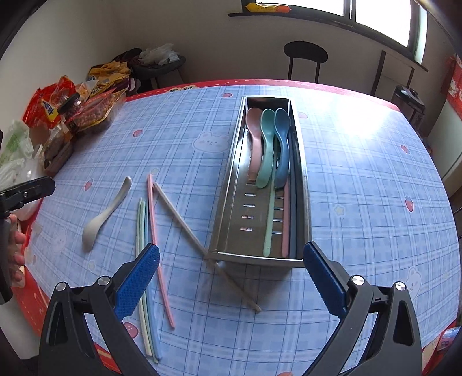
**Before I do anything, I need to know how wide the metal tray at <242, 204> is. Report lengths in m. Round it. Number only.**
0.10

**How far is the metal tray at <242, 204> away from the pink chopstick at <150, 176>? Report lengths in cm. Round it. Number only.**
16

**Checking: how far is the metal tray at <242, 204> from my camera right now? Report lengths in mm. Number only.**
227

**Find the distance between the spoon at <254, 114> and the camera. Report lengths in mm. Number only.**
294

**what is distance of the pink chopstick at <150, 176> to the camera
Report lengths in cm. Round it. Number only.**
27

